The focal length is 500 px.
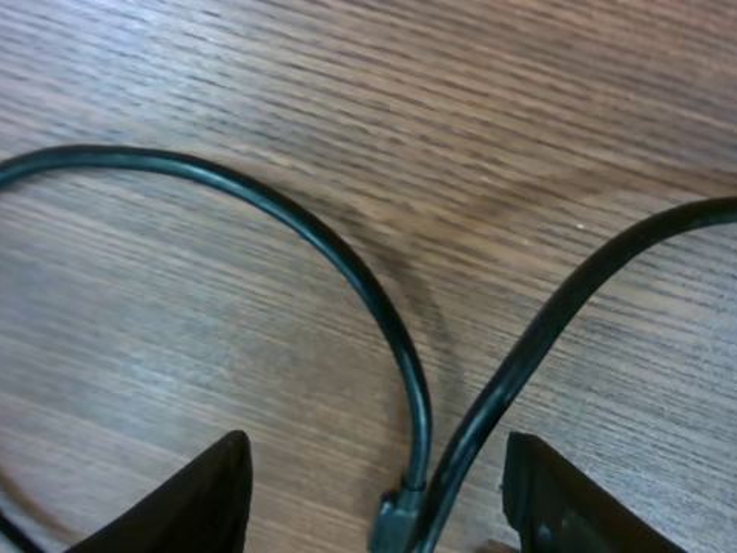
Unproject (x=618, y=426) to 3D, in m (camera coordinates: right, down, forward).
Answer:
(0.067, 0.040, 0.130)

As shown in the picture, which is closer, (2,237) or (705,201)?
(705,201)

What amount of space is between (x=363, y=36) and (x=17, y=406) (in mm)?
151

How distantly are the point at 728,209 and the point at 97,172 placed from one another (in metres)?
0.154

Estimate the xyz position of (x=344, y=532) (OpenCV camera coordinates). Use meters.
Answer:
(-0.007, 0.078, 0.153)

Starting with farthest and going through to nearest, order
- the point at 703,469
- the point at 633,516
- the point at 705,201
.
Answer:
the point at 703,469
the point at 705,201
the point at 633,516

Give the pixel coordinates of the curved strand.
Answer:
(283, 215)

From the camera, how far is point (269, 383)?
0.465 feet

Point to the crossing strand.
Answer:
(621, 252)

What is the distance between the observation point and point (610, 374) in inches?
4.97

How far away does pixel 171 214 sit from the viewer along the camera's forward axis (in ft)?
0.433

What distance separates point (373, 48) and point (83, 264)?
98mm

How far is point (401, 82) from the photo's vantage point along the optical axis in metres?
0.114

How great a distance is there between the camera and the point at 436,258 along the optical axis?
0.125m

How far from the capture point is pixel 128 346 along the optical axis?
0.476 ft

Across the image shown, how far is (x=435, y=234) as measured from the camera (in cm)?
12.3

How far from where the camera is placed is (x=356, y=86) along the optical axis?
0.381ft

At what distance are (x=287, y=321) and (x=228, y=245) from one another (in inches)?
1.01

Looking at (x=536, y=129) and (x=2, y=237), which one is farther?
(x=2, y=237)
